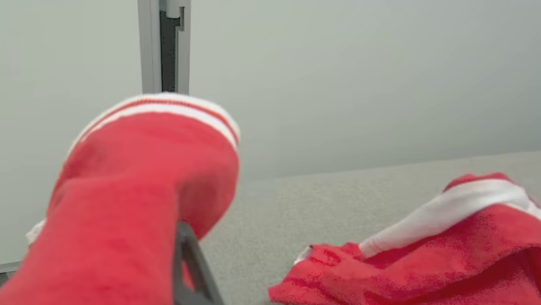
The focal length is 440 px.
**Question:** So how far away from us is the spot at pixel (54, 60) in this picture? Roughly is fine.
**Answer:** about 60 centimetres

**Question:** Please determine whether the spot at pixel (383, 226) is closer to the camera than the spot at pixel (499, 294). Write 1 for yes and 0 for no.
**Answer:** 0

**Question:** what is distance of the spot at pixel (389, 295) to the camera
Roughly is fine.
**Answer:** about 26 centimetres

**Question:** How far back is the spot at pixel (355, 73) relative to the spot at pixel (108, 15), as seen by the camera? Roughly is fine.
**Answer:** about 21 centimetres

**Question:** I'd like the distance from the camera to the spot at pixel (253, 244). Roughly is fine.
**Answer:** about 40 centimetres

